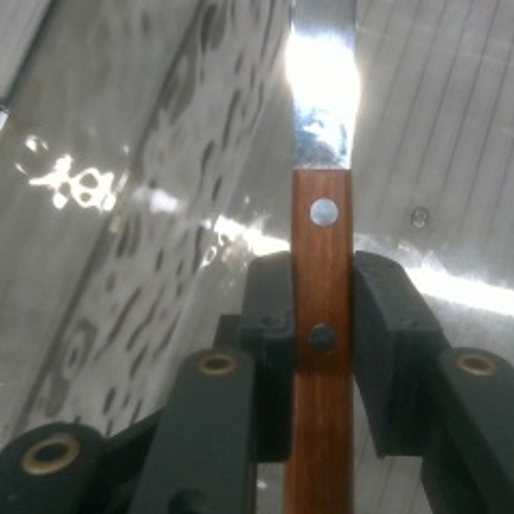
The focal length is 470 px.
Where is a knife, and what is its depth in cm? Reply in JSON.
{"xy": [322, 76], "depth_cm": 10.4}
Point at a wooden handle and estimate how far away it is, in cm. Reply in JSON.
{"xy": [320, 465], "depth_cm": 9.1}
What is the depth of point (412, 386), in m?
0.071
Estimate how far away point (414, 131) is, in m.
0.187
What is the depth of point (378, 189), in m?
0.183
